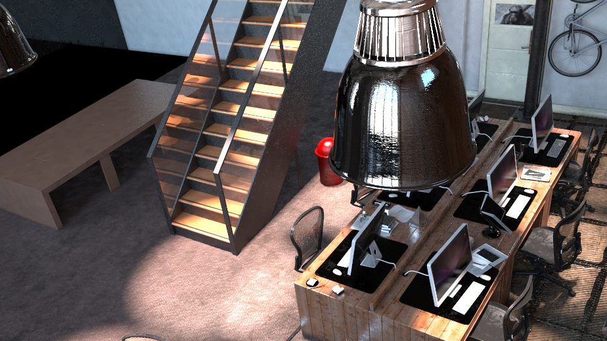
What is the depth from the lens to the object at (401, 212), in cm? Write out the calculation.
Opposite edges: (389, 209), (410, 218)
Physical size parallel to the image plane ~ 26.4 cm
Size in the image = sqrt((410 - 389)**2 + (218 - 209)**2) = 23 px
Focal length ~ 580 px
Depth = focal length * physical size / size in the image = 580 * 26.4 / 23 = 665.7 cm
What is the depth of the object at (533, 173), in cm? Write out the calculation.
Opposite edges: (521, 171), (550, 175)
Physical size parallel to the image plane ~ 34.3 cm
Size in the image = sqrt((550 - 521)**2 + (175 - 171)**2) = 29 px
Depth = focal length * physical size / size in the image = 580 * 34.3 / 29 = 686.0 cm
